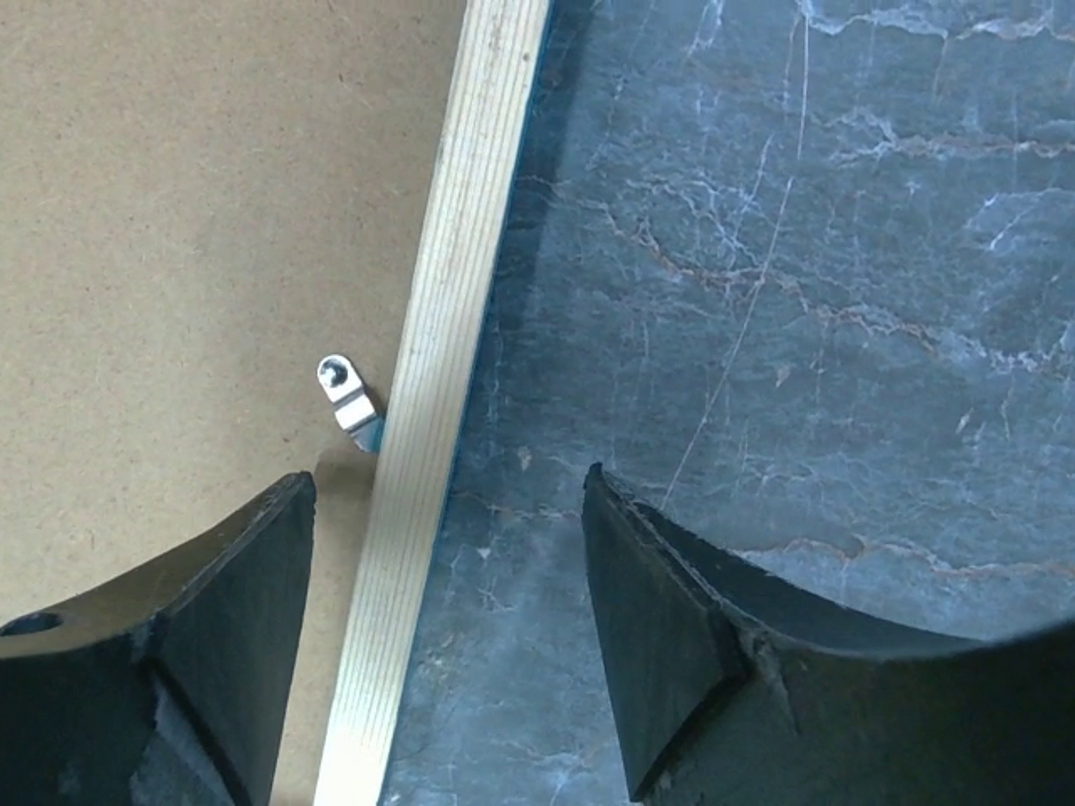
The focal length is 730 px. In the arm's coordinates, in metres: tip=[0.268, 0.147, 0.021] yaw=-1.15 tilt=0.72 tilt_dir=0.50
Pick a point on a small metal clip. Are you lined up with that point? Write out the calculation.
Small metal clip: pixel (356, 415)
Spot straight below the gripper: (448, 481)
Error right in the picture ≈ -0.020 m
Error up in the picture ≈ 0.013 m
Picture right, in the arm's axes = (cos(yaw), sin(yaw)) = (cos(-1.15), sin(-1.15)) = (0.408, -0.913)
Picture up, in the arm's axes = (-sin(yaw), cos(yaw)) = (0.913, 0.408)
Move = error right × picture right + error up × picture up = -0.020 × (0.408, -0.913) + 0.013 × (0.913, 0.408) = (0.004, 0.024) m
Target = tip + move = (0.268, 0.147) + (0.004, 0.024) = (0.272, 0.171) m
Length of the move = √(0.004² + 0.024²) = 0.024 m
Lined up (within 0.02 m)? 0.024 ≥ 0.02, so no
